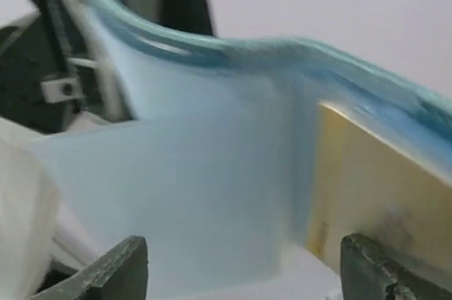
<question>From the tips of the fingers, how far is it to the tan credit card near (372, 190)? Roughly is fine.</question>
<answer>4 centimeters.</answer>
